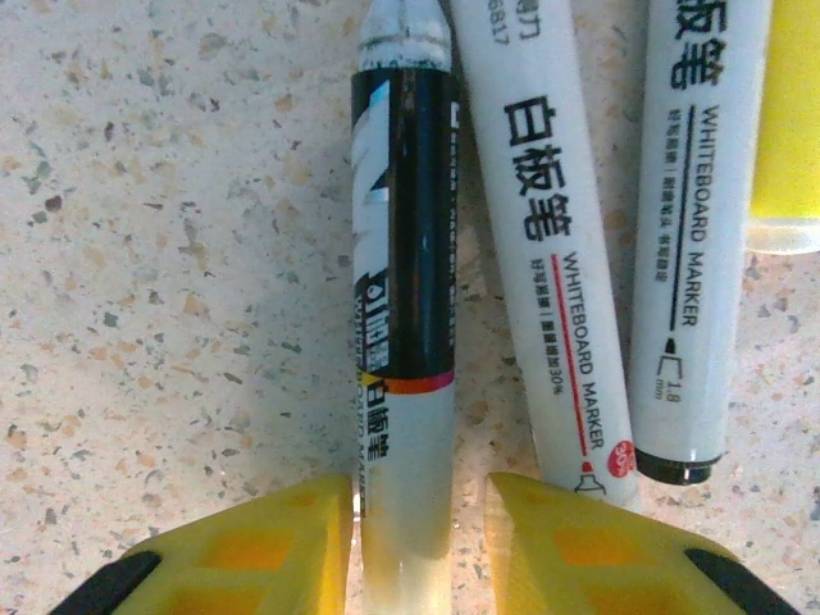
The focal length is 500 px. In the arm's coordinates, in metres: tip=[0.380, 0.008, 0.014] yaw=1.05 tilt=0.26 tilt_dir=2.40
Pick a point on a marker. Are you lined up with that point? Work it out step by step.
Marker: pixel (707, 45)
Going straight down, the gripper lands at: (419, 498)
Gap right in the image ≈ 0.038 m
Gap up in the image ≈ 0.074 m
Image right, in the arm's axes = (cos(yaw), sin(yaw)) = (cos(1.05), sin(1.05)) = (0.498, 0.867)
Image up, in the arm's axes = (-sin(yaw), cos(yaw)) = (-0.867, 0.498)
Move = gap right × image right + gap up × image up = 0.038 × (0.498, 0.867) + 0.074 × (-0.867, 0.498) = (-0.045, 0.070) m
New position = tip + move = (0.380, 0.008) + (-0.045, 0.070) = (0.335, 0.078) m
Distance to move = √((-0.045)² + 0.070²) = 0.083 m
Lined up (within 0.02 m)? 0.083 ≥ 0.02, so no
